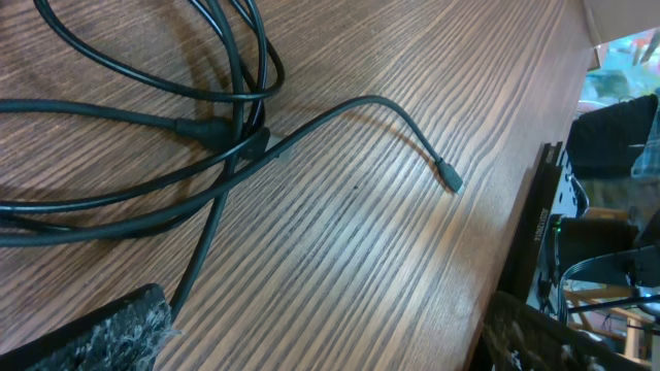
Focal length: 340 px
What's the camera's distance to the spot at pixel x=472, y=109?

Approximately 30.1 cm

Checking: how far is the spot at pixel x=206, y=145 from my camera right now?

Approximately 14.0 cm

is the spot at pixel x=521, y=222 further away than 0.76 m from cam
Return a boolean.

False

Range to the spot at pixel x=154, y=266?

Approximately 12.6 cm

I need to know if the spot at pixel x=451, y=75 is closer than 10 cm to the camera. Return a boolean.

False

